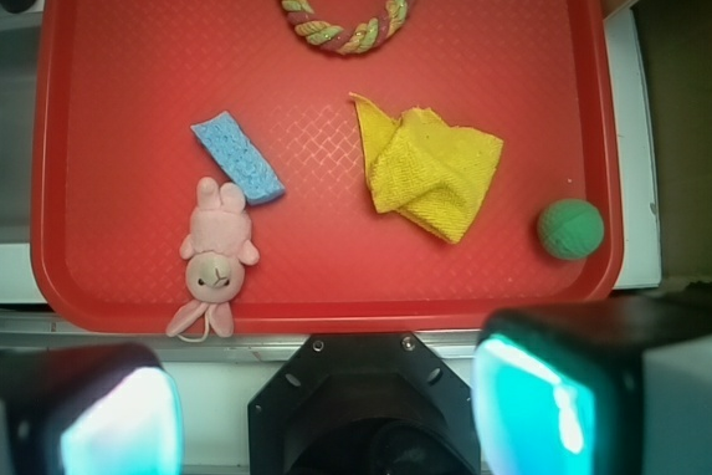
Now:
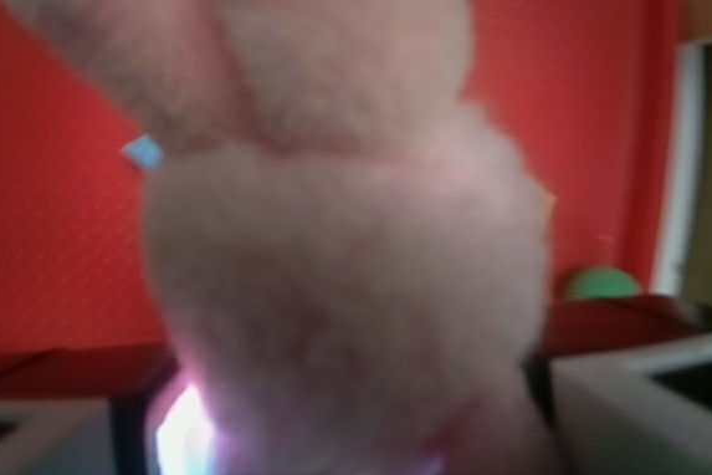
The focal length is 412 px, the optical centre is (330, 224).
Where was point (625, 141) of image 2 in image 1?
[569, 100]
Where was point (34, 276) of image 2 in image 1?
[115, 236]
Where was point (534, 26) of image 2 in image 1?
[472, 25]
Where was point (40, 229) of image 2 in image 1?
[121, 201]
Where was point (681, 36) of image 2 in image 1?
[604, 12]
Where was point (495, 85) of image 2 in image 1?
[446, 70]
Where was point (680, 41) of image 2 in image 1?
[604, 17]
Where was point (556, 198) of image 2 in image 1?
[514, 150]
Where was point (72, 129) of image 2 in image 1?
[145, 131]
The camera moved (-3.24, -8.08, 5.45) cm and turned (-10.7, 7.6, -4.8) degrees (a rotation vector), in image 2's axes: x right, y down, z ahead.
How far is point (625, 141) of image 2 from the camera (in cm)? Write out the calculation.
In image 1: (569, 100)
Lens distortion: too large to triangulate
Depth: about 23.4 cm
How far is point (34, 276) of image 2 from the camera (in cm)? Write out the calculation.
In image 1: (115, 236)
Lens distortion: too large to triangulate
Depth: about 19.6 cm
